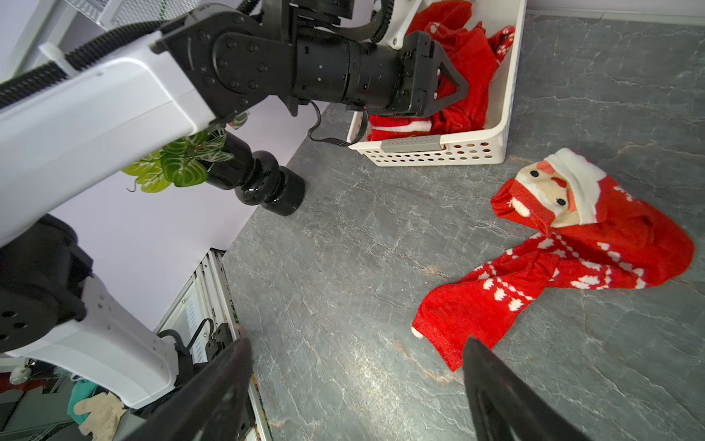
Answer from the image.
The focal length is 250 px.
Question: How far does the red Santa-face sock seen at <606, 242> sit to either side of the jaws? Give it in metres. Tell me briefly.
Answer: Around 0.235 m to the right.

Question: What is the depth value of the red Santa-face sock seen at <606, 242>? Give it in metres. Tell me briefly.
Answer: Roughly 0.231 m from the viewpoint.

